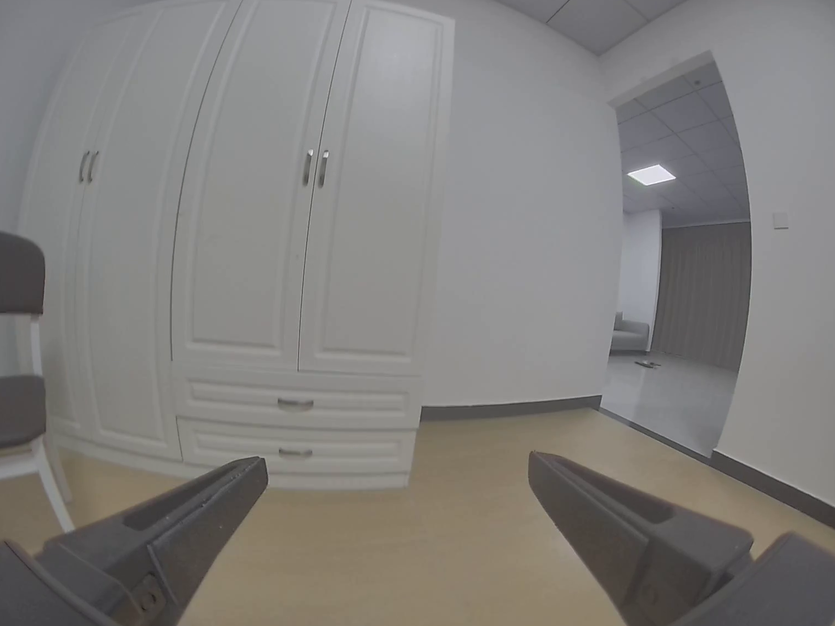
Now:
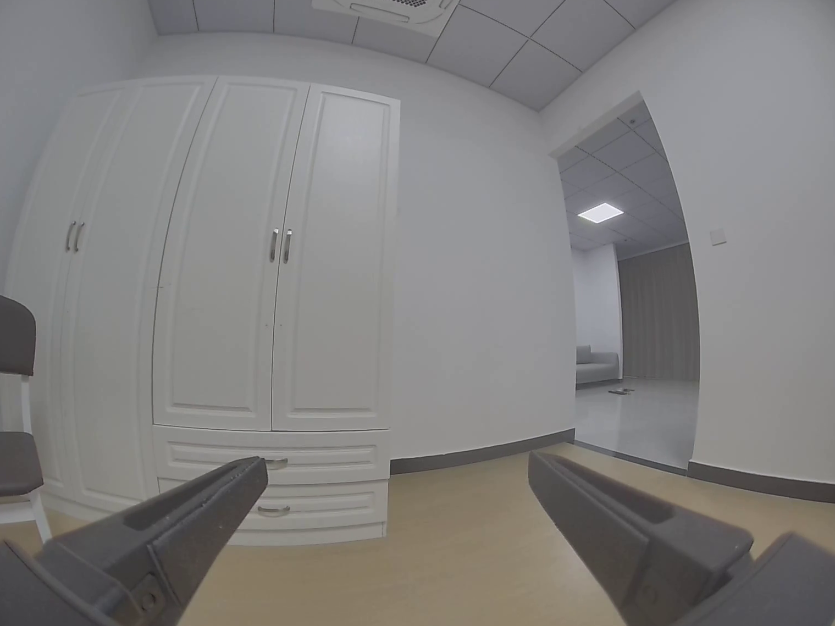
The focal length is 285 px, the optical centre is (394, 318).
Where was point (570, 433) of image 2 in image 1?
[596, 399]
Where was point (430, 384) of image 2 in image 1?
[464, 333]
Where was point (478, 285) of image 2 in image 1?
[523, 232]
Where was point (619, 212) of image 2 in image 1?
[671, 177]
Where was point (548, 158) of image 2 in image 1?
[606, 106]
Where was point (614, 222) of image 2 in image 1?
[664, 187]
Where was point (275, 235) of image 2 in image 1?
[309, 157]
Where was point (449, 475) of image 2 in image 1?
[473, 427]
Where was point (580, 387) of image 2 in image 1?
[611, 354]
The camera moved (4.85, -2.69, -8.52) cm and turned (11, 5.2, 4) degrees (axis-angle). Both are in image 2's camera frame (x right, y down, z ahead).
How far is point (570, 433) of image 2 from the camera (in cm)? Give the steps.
Match in image 1: (596, 399)
Lens distortion: too large to triangulate
Estimated depth ≈ 195.2 cm
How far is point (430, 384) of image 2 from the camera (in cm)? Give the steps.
Match in image 1: (464, 333)
Lens distortion: small
Corrected for the turn = (464, 333) rotated by (-11, -5.2, -4) degrees = (441, 384)
Disparity in x = 441 − 430 = 11 px
Pixels from centre = 441 − 394 = 47 px
Depth = (focal length × move right − pixels from centre × move ahead) / disparity = (285 × 4.85 − 47 × (-8.52)) / 11 = (1382.25 − (-400.44)) / 11 = 1782.69 / 11 = 162.1 cm
